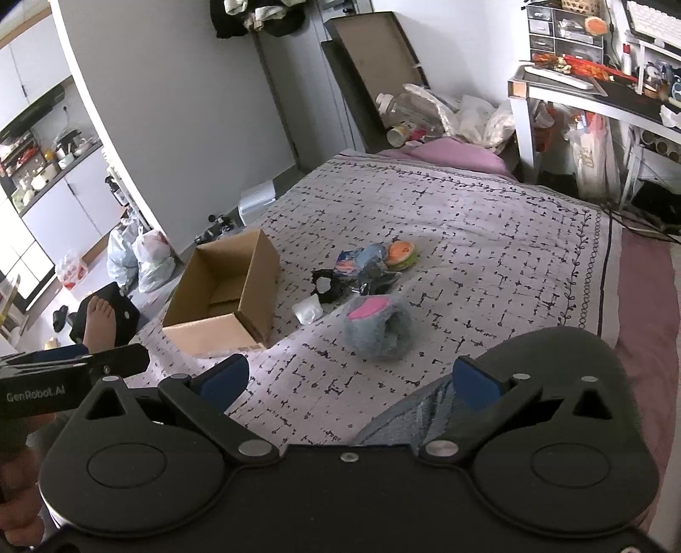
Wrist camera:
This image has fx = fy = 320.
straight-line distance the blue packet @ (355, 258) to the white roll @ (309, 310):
11.9 centimeters
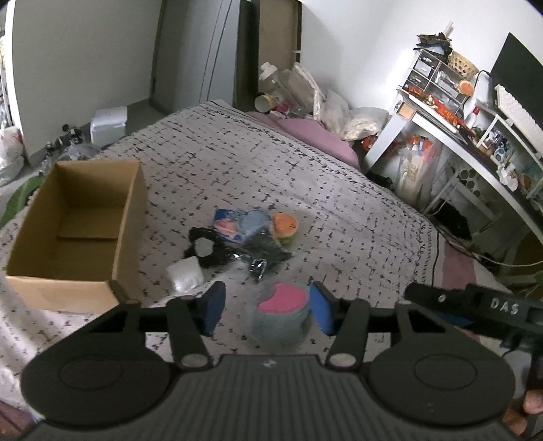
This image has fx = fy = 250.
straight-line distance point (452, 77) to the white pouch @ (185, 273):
96.1 centimeters
